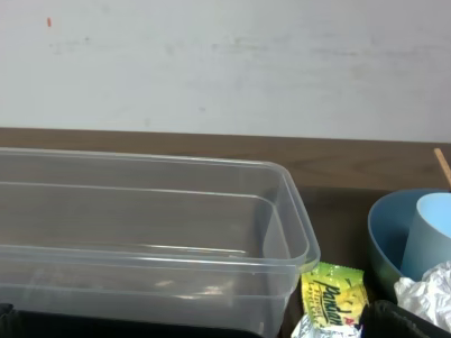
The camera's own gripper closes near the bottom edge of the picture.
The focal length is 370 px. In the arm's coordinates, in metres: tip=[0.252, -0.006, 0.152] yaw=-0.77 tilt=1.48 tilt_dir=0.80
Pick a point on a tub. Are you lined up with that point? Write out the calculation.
Tub: pixel (76, 237)
Spot straight below the gripper: below the picture
Offset right in the picture ≈ -0.105 m
Offset up in the picture ≈ 0.222 m
Picture right, in the arm's axes = (cos(yaw), sin(yaw)) = (cos(-0.77), sin(-0.77)) = (0.718, -0.696)
Picture up, in the arm's axes = (-sin(yaw), cos(yaw)) = (0.696, 0.718)
Move = offset right × picture right + offset up × picture up = -0.105 × (0.718, -0.696) + 0.222 × (0.696, 0.718) = (0.079, 0.232) m
New position = tip + move = (0.252, -0.006) + (0.079, 0.232) = (0.331, 0.226) m
Length of the move = √(0.079² + 0.232²) = 0.245 m
Lined up (within 0.02 m)? 0.245 ≥ 0.02, so no
